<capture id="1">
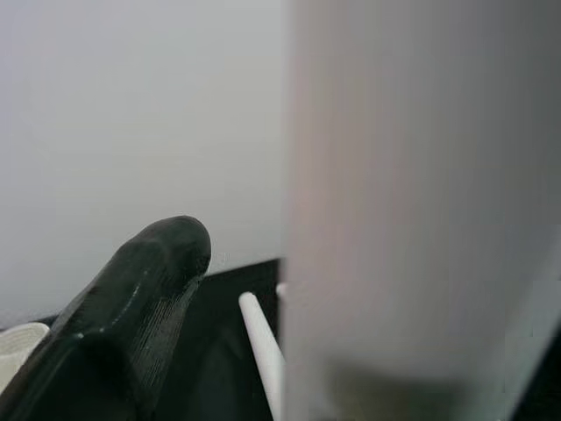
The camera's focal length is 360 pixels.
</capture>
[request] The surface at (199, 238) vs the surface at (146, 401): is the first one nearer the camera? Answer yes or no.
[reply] no
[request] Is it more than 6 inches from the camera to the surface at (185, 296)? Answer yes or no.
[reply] no
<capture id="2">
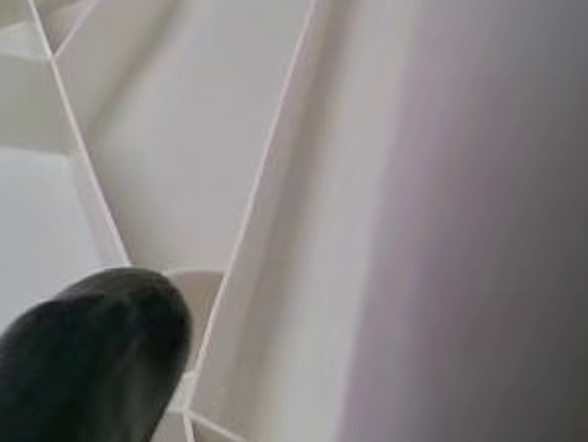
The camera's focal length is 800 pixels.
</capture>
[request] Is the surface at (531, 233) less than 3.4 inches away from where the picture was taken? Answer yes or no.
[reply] yes
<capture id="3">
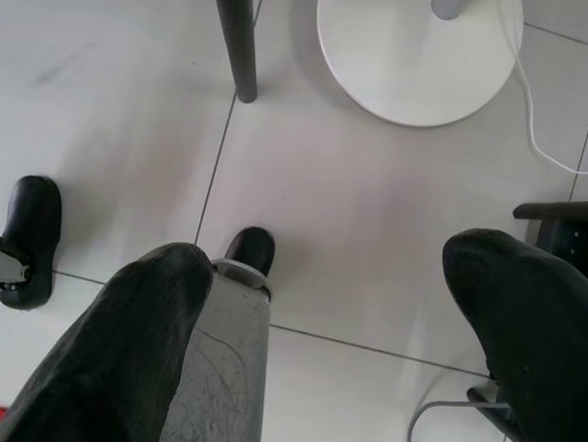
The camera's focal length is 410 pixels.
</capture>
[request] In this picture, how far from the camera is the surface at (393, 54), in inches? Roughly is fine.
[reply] About 25 inches.
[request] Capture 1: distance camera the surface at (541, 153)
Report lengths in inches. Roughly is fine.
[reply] I'd estimate 4 inches.
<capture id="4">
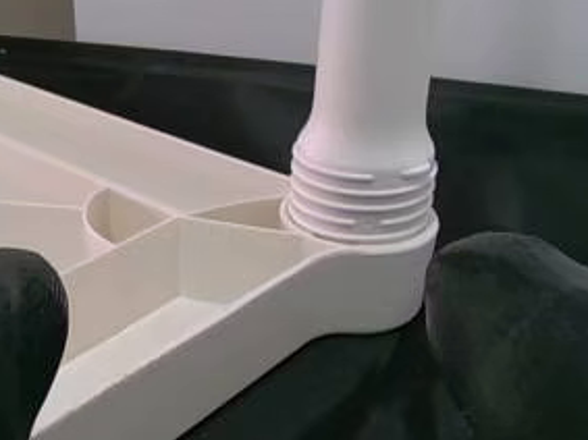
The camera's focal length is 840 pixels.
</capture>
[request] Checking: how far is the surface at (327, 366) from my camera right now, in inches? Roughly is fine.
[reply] It's roughly 11 inches from the lens.
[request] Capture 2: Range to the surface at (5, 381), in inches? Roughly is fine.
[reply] 3 inches, roughly.
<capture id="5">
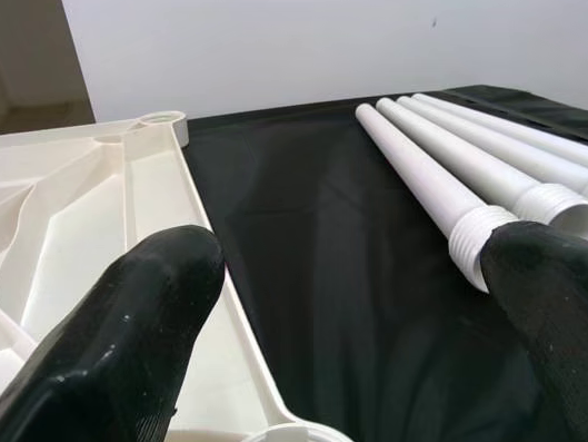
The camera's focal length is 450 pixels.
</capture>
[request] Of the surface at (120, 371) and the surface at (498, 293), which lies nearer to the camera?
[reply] The nearer one is the surface at (120, 371).
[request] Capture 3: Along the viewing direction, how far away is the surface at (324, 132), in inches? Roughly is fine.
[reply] It's about 25 inches away.
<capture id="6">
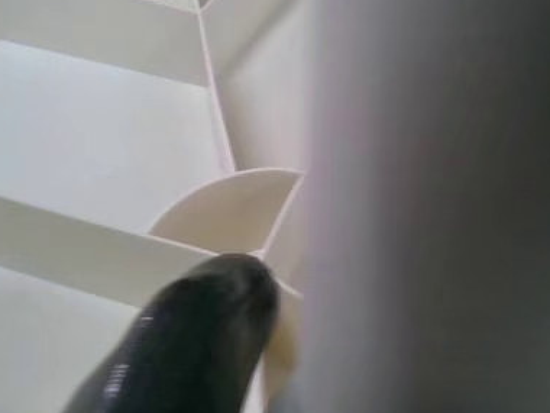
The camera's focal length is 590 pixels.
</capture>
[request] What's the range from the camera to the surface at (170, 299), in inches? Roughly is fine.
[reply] Its depth is about 3 inches.
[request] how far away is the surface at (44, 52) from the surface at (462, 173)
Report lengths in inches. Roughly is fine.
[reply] It's about 9 inches.
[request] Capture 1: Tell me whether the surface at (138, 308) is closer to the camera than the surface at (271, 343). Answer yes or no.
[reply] yes
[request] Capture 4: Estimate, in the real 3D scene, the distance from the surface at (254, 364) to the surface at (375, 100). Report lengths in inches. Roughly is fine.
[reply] The distance is about 3 inches.
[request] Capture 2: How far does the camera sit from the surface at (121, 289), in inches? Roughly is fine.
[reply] It's about 3 inches away.
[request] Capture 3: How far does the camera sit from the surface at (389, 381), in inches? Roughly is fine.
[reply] Looks like 26 inches.
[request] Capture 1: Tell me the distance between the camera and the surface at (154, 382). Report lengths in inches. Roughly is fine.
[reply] It's roughly 3 inches from the lens.
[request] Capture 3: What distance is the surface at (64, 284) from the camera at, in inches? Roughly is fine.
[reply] Somewhere near 24 inches.
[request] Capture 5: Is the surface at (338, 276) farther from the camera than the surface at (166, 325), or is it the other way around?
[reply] Probably the surface at (338, 276).
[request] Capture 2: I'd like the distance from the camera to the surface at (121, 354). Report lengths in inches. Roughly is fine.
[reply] Somewhere near 3 inches.
